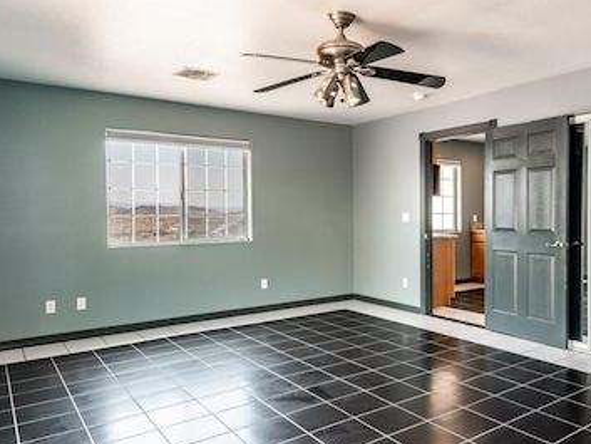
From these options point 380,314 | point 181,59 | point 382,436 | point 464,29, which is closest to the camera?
point 382,436

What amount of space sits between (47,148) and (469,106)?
4.24 meters

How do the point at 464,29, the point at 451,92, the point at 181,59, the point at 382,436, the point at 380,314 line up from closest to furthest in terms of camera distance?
the point at 382,436, the point at 464,29, the point at 181,59, the point at 451,92, the point at 380,314

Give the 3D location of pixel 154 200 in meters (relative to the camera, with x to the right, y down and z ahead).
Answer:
(-1.51, -0.23, 6.14)

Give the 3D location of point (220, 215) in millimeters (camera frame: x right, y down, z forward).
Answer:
(-861, -68, 6514)

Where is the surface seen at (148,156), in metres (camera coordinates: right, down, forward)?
(-1.56, -0.70, 6.11)

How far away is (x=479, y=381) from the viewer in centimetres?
362

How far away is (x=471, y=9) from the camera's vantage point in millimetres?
3086

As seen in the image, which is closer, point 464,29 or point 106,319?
point 464,29

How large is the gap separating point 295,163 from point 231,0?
372cm

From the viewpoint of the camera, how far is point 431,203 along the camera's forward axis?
19.9 feet

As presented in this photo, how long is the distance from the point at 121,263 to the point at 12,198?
1122mm

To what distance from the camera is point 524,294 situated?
4702 mm

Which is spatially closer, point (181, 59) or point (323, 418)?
point (323, 418)

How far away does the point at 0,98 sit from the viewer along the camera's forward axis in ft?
17.5

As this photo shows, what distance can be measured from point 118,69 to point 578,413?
14.8ft

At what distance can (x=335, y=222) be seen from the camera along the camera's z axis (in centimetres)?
717

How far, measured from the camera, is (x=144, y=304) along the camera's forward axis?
5.94 metres

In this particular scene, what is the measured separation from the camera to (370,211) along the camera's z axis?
702 centimetres

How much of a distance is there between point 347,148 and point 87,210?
336cm

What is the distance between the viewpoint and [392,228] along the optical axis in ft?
21.7

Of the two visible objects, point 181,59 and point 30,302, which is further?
point 30,302

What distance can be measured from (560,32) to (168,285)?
4635mm
